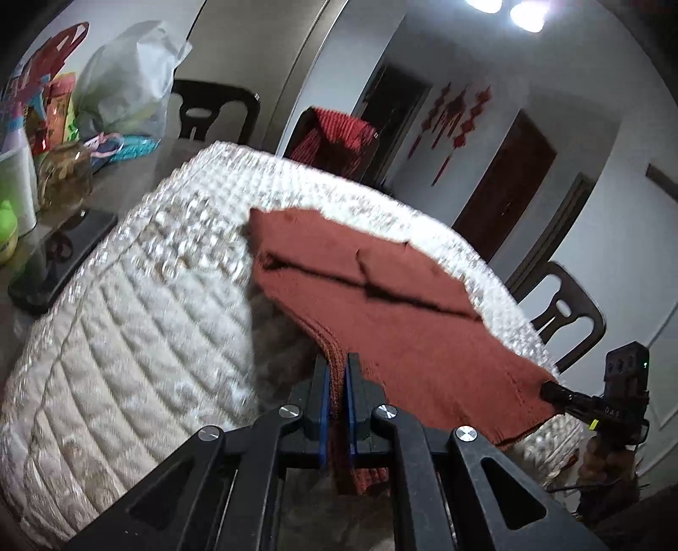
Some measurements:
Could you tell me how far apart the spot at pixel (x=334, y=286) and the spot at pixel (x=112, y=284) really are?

21.2 cm

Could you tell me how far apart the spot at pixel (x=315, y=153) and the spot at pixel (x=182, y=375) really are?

113.8 cm

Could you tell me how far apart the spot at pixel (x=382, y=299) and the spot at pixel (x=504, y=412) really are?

17.2 cm

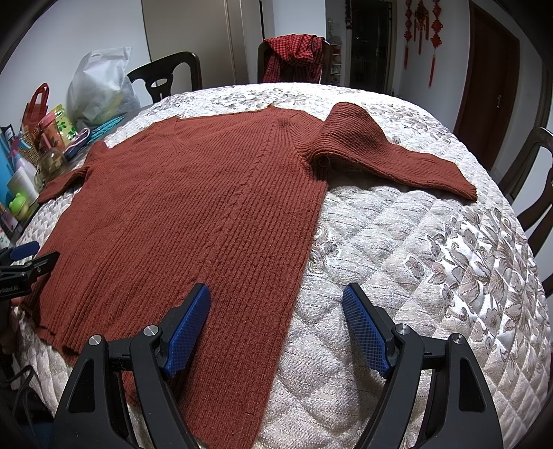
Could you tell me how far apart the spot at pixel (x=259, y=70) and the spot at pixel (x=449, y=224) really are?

114.6 cm

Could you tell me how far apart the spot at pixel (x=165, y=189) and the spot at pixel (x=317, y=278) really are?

16.1 cm

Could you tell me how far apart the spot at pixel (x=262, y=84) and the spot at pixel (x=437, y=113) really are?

226.3 cm

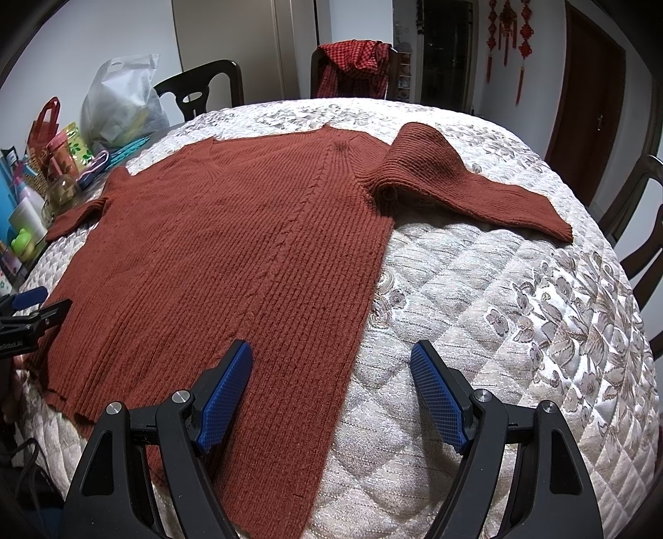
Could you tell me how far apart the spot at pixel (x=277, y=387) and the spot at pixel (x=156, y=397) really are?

6.8 cm

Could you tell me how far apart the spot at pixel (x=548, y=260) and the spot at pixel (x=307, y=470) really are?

22.3 cm

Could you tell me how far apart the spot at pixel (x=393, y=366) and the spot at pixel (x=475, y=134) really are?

43.8 cm

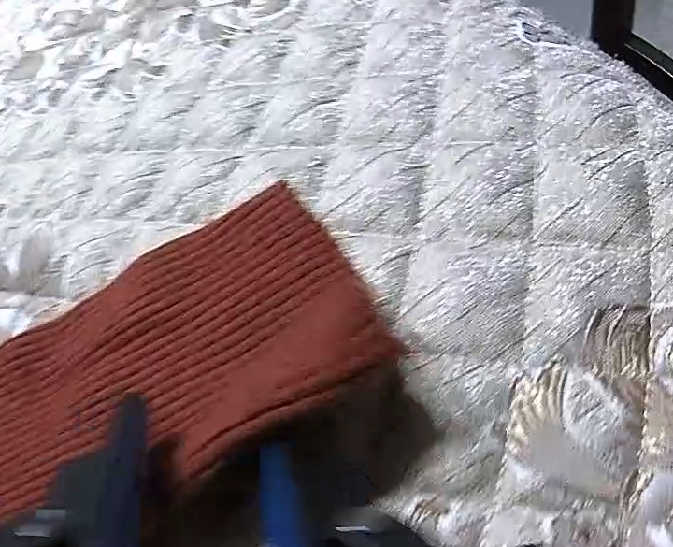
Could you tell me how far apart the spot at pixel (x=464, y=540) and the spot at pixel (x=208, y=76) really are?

17.9 cm

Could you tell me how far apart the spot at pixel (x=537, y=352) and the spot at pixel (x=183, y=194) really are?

11.6 cm

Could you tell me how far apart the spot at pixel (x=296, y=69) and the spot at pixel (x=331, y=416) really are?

12.3 cm

